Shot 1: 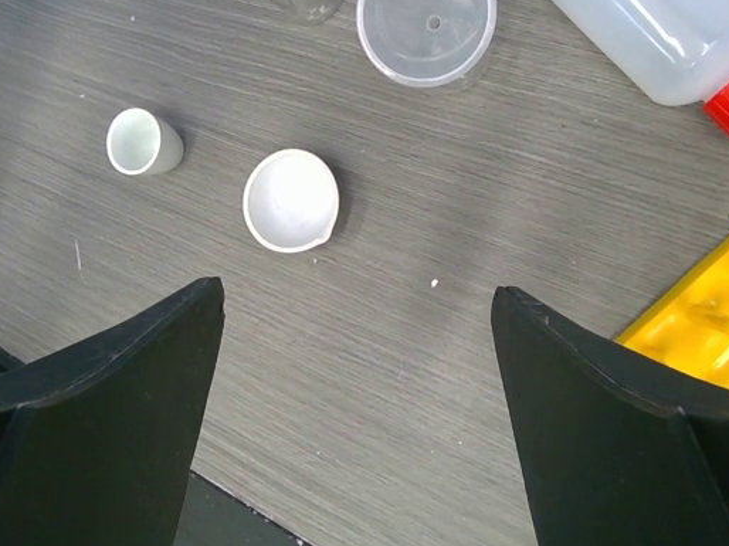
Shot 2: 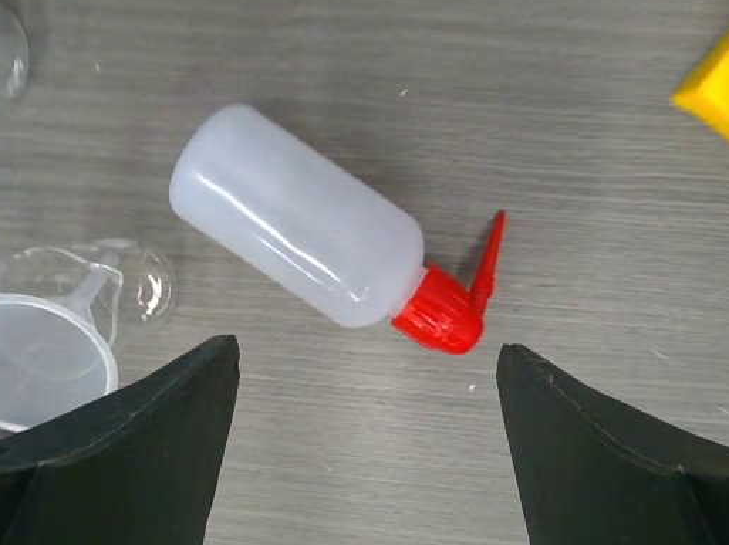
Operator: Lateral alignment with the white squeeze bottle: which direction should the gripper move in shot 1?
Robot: right
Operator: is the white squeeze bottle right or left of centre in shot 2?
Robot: left
